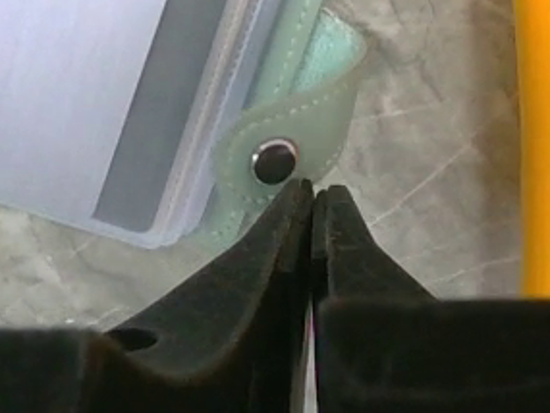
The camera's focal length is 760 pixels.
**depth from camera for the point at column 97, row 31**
14.3 centimetres

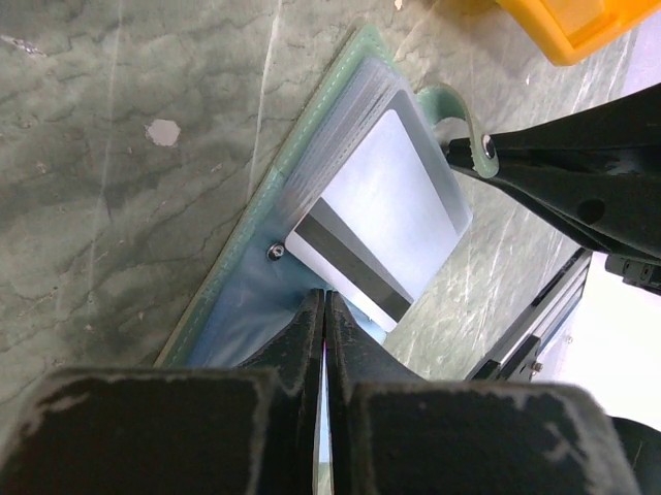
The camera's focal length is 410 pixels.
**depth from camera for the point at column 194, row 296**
11.8 centimetres

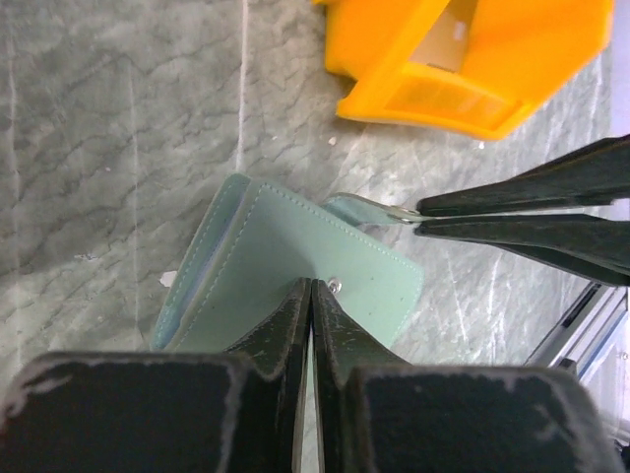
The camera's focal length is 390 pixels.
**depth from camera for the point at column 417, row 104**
16.8 centimetres

